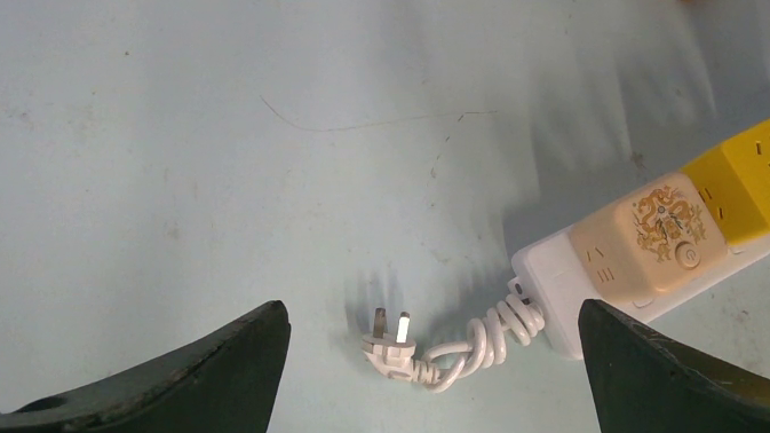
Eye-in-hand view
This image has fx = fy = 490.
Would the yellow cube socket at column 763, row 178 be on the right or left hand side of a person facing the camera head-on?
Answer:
left
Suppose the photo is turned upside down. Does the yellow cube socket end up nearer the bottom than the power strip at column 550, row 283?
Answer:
yes
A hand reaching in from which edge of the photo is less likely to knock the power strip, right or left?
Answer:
left
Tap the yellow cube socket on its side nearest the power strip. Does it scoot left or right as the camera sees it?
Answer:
right
